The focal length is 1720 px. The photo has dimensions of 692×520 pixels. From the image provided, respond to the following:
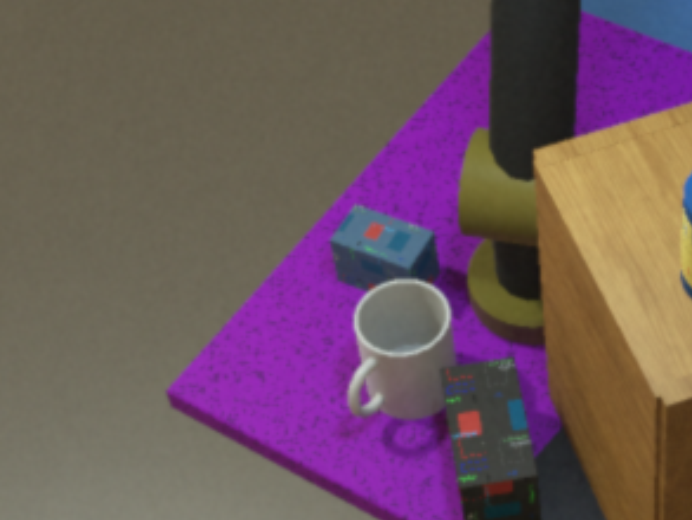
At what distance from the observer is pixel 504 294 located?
1.56m

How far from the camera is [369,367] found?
1471mm

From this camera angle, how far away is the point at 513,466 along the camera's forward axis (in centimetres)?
139.7

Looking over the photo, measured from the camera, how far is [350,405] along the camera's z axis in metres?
1.48

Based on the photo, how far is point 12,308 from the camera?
2671 mm

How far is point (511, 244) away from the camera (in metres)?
1.50

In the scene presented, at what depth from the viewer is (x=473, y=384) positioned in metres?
1.46

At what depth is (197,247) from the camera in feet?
8.87
